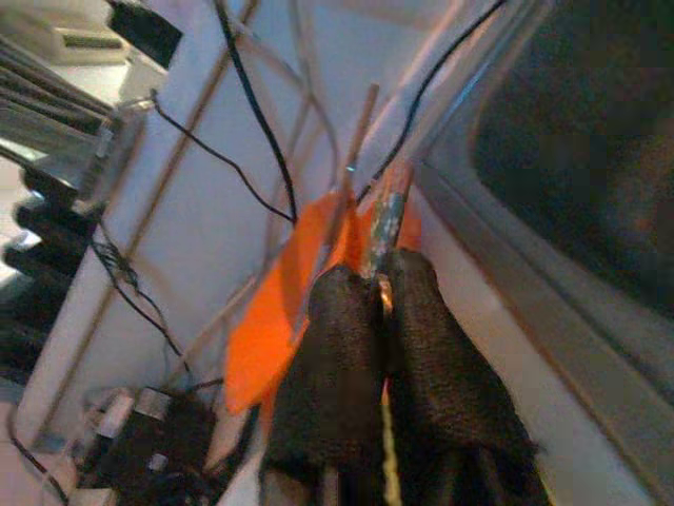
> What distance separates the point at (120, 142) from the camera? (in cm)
38.8 cm
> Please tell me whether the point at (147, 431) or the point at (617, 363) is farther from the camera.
the point at (147, 431)
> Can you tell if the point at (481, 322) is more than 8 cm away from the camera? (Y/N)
Y
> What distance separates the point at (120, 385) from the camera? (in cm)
57.6 cm
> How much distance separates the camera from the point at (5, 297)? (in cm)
55.0 cm
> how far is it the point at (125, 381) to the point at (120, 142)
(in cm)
34.2 cm
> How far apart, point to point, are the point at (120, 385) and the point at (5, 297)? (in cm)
18.5 cm
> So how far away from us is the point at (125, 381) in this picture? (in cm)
57.4 cm
